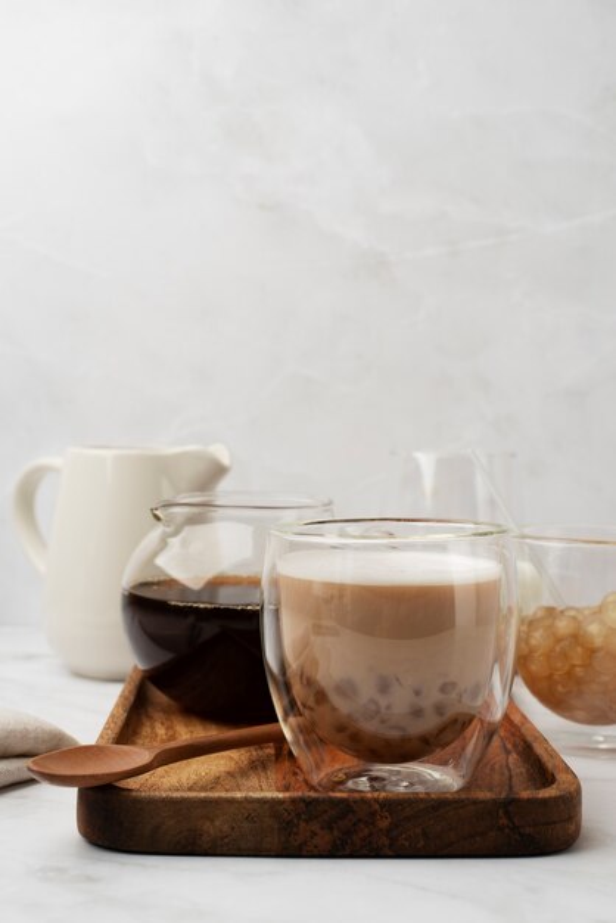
Distance (the wooden spoon at x=137, y=757, the white ceramic pitcher at x=102, y=538)	0.262 metres
the glass carafe at x=208, y=600 depth value	0.757 metres
viewer distance to the double-walled glass cup at x=388, y=649	0.629 metres
the surface at x=372, y=59 depth estimate	1.003 metres
the dark coffee in carafe at x=202, y=645 or the white ceramic pitcher at x=102, y=538 nearer camera	The dark coffee in carafe
